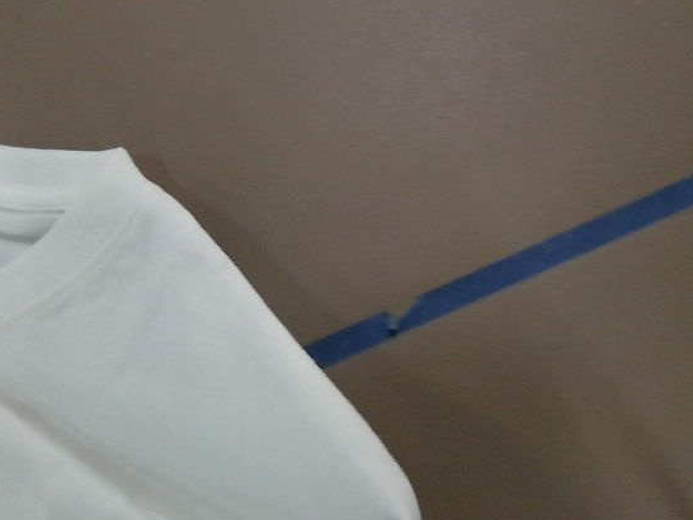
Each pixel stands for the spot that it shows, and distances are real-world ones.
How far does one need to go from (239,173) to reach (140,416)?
9.4cm

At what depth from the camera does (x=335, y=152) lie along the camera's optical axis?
22.0 centimetres

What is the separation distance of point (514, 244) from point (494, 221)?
1.1 cm

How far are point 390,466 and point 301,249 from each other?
82 mm

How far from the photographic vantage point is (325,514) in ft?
0.58

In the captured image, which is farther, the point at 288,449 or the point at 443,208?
the point at 443,208

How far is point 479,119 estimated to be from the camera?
8.43 inches

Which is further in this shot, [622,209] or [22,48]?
[22,48]

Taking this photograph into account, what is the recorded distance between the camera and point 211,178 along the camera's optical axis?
0.741 feet

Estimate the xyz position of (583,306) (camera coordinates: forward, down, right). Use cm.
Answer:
(19.5, 1.6, 7.9)

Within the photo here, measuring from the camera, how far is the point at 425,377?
198 mm

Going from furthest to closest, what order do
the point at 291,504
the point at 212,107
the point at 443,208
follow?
1. the point at 212,107
2. the point at 443,208
3. the point at 291,504

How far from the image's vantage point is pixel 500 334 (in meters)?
0.20

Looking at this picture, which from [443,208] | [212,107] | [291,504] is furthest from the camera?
[212,107]

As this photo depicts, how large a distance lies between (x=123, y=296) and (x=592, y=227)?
0.17 m

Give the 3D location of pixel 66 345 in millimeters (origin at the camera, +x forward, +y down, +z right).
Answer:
(209, 30, -98)

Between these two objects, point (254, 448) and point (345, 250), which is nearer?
point (254, 448)

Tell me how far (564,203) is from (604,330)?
0.149 ft

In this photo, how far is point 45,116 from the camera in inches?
9.57

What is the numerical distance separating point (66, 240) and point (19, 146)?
0.06 metres

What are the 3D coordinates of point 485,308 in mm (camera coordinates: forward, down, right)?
(200, 17, 47)

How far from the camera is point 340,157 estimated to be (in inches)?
8.64

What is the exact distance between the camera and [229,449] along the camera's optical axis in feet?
0.62
